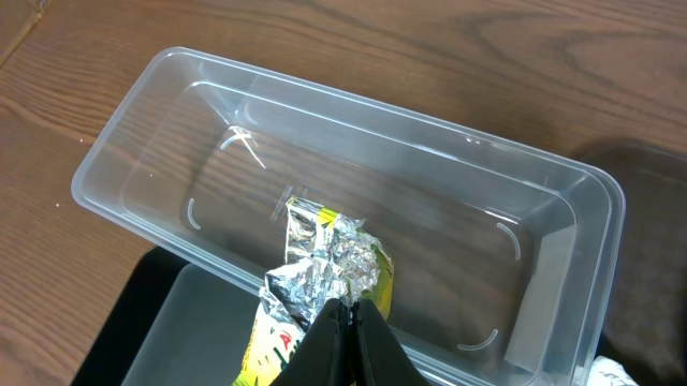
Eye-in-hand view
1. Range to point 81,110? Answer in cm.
37.9
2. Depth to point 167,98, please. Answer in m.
0.266
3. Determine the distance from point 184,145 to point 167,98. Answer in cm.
4.8
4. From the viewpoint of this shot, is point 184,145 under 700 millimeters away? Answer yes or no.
Yes.
